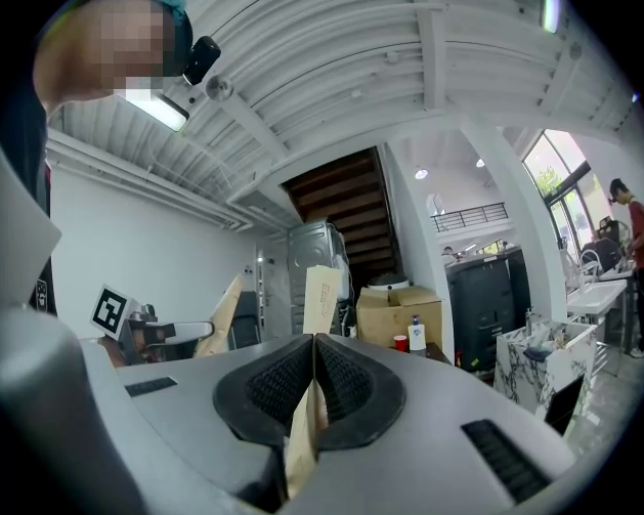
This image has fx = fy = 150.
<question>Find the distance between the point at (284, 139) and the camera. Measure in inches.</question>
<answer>56.4 inches.</answer>
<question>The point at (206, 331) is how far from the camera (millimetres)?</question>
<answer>197 millimetres.</answer>
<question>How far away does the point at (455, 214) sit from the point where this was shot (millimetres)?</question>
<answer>5414 millimetres.</answer>
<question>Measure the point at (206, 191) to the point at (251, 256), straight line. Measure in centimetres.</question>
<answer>140.9 centimetres.</answer>
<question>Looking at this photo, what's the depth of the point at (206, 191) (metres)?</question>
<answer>1.901 metres.</answer>
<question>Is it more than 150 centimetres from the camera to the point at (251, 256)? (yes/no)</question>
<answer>Yes.</answer>
